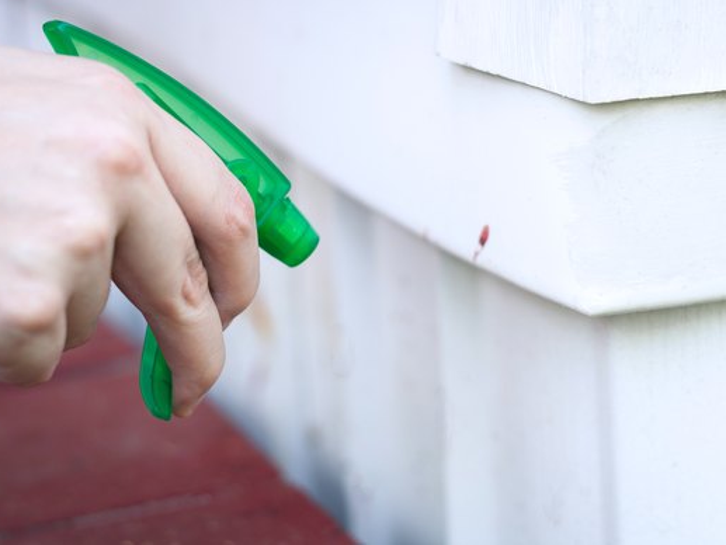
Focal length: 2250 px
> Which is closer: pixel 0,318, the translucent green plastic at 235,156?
Pixel 0,318.
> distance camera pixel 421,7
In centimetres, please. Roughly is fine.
72 cm.
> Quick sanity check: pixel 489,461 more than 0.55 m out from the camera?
Yep.
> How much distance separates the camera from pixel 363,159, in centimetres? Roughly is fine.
78 cm.
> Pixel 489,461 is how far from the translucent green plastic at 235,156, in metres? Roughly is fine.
0.15 m.
